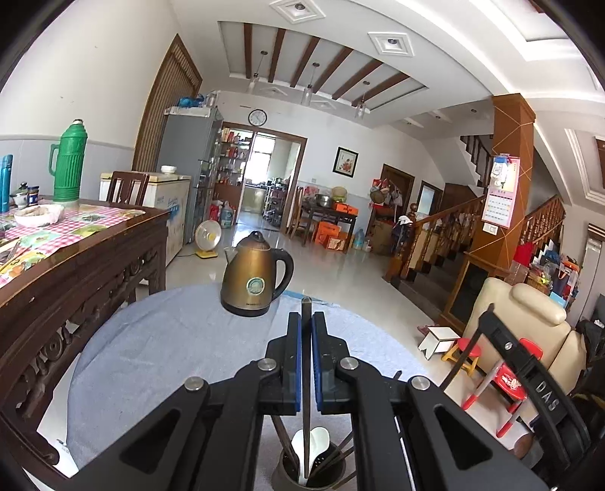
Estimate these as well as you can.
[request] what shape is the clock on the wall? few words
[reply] Round
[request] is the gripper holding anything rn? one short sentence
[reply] It looks like a dark, thin stick is between the jaws.
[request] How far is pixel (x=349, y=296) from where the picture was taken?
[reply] 2.51m
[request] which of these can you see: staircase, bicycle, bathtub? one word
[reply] Staircase
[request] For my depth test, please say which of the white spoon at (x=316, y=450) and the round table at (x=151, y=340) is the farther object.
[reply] The round table
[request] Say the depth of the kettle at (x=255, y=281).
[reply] 0.62m
